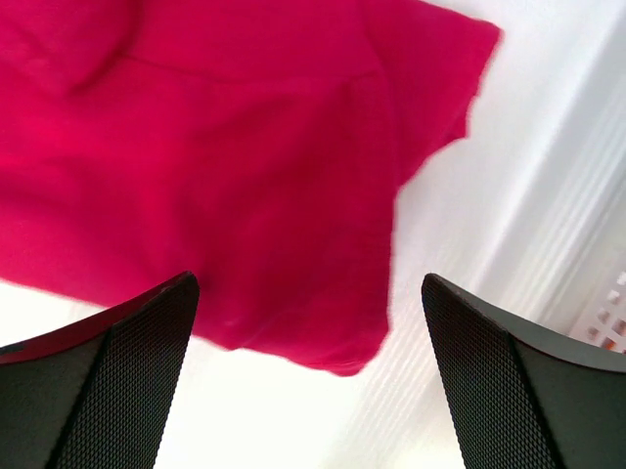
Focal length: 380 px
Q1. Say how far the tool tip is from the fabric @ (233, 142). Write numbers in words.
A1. Three inches.

